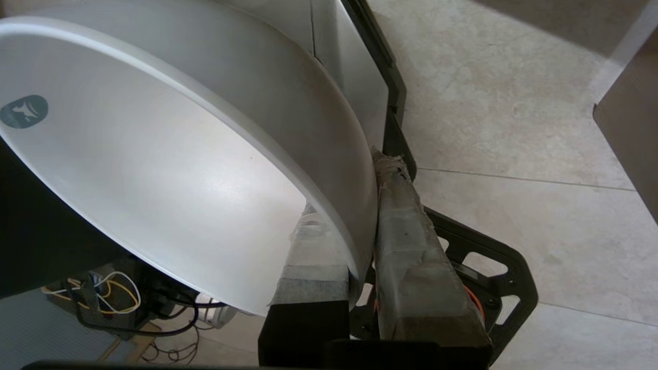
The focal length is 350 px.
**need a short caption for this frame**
Gripper pinching a bowl's rim above floor tiles

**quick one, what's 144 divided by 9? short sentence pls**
144 divided by 9 is 16.

**How far is the tiled floor seen at <513, 112> to the spot at <475, 66>?**
10.9 centimeters

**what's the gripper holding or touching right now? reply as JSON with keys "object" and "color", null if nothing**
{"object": "bowl", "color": "white"}

**I need to know which of the spot at <341, 43> and the tiled floor seen at <513, 112> is farther from the camera.**
the tiled floor seen at <513, 112>

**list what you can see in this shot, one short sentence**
There's a white bowl, two taped gripper fingers, a dark frame, some loose cables and a tiled floor.

**What's the distance between the spot at <649, 107> and the spot at <494, 291>?**
33.0 centimeters

**How far does the spot at <626, 272> sit from the spot at <480, 104>?**
47.2 centimeters

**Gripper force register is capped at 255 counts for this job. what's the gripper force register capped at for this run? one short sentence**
The gripper force register is capped at 255 counts.

